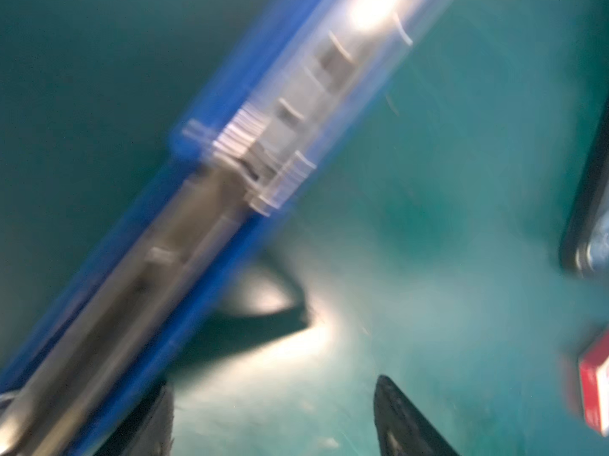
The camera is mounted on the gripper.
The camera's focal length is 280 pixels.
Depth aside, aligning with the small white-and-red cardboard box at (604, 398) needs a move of 236 mm to the right and 103 mm down.
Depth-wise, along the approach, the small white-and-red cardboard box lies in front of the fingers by 64 mm.
